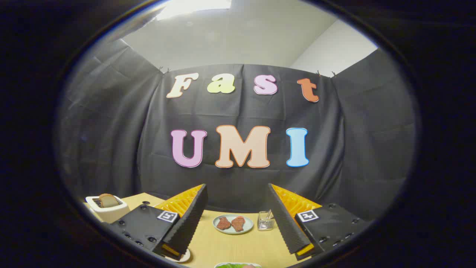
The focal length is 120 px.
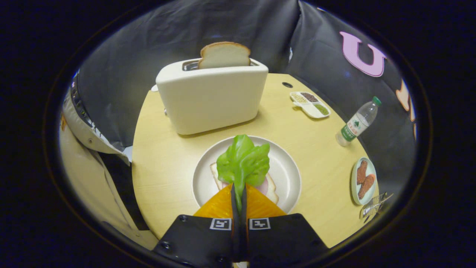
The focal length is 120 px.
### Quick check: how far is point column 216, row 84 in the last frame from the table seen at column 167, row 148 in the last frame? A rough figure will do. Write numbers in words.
One hundred ninety-seven millimetres

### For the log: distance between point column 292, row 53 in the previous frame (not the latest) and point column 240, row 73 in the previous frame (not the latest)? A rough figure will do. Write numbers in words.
One thousand four hundred fifty-three millimetres

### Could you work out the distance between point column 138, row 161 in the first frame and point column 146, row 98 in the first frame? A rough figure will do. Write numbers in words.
Six hundred seventy-five millimetres

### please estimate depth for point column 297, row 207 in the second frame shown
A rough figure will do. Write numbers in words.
One hundred ninety-five millimetres

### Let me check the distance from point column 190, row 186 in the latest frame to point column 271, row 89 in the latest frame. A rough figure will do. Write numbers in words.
Four hundred sixty-two millimetres

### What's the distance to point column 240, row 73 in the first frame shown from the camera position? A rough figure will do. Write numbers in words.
Nine hundred twenty millimetres

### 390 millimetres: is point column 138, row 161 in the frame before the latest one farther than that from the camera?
Yep

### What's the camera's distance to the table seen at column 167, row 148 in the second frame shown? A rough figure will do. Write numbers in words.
Two hundred forty-eight millimetres

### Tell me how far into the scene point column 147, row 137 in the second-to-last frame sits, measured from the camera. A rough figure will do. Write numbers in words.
Seven hundred eighty-five millimetres

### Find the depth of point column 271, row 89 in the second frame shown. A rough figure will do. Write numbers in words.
Four hundred thirty-nine millimetres

